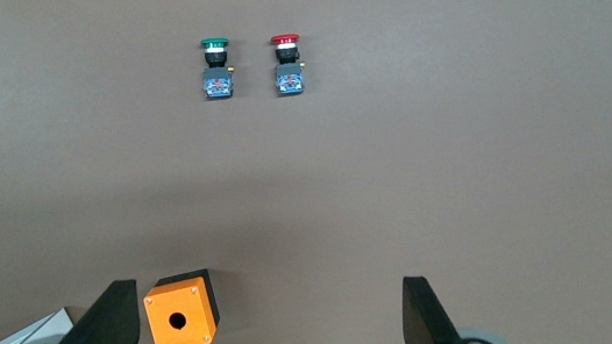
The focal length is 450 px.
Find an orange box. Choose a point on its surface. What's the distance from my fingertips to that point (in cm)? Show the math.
Where the fingertips would meet: at (271, 286), depth ≈ 16.4 cm
Orange box: at (179, 306), depth ≈ 57.6 cm
Forward = object depth - fingertip depth = 57.6 - 16.4 = 41.2 cm
Right of the fingertips ≈ -14.4 cm
Down from the fingertips ≈ 17.6 cm
Straight-line distance = sqrt(forward^2 + right^2 + down^2) = sqrt(41.2^2 + (-14.4)^2 + 17.6^2) = 47.1 cm
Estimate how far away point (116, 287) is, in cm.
14.2
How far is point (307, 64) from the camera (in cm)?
62.3
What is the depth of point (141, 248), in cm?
63.6
